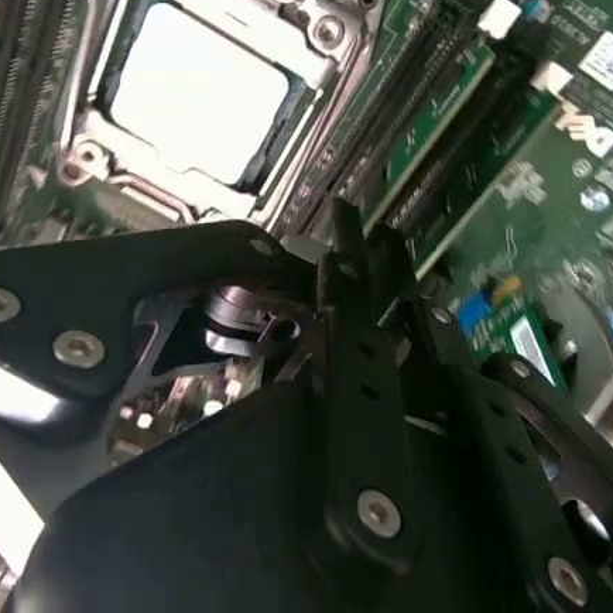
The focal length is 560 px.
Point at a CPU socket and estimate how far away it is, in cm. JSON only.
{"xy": [228, 69], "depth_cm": 15.8}
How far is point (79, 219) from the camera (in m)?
0.195
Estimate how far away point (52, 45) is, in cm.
16.4
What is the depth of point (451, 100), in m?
0.151
